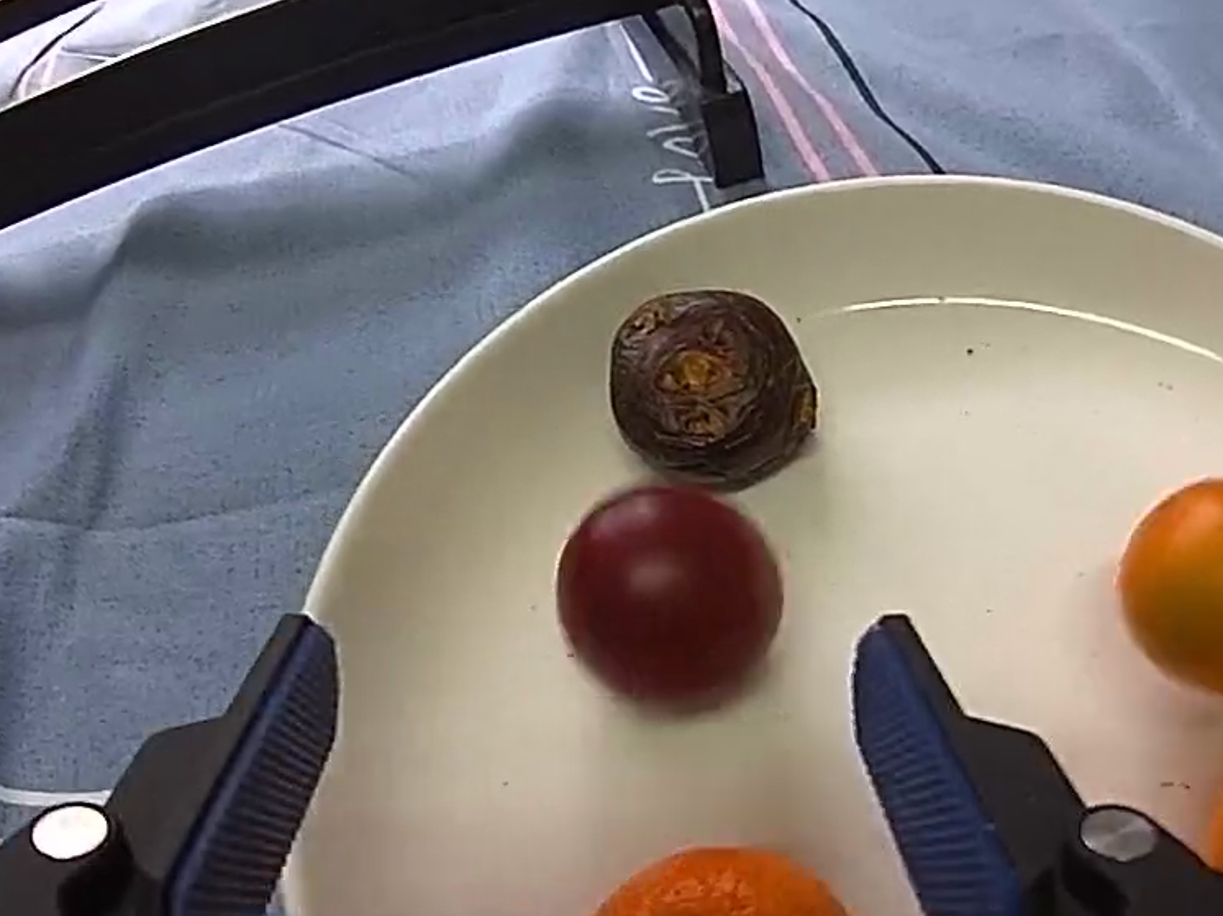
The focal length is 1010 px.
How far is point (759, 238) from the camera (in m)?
0.24
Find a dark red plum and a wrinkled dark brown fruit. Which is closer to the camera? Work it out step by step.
Dark red plum: pixel (671, 594), depth: about 17.4 cm
Wrinkled dark brown fruit: pixel (712, 387), depth: about 21.2 cm
Comparison: 17.4 < 21.2
Closer: dark red plum
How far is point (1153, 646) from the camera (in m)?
0.15
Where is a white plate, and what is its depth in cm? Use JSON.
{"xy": [1015, 290], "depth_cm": 23.4}
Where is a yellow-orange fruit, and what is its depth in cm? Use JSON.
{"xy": [1212, 584], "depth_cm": 14.4}
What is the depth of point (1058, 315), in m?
0.23
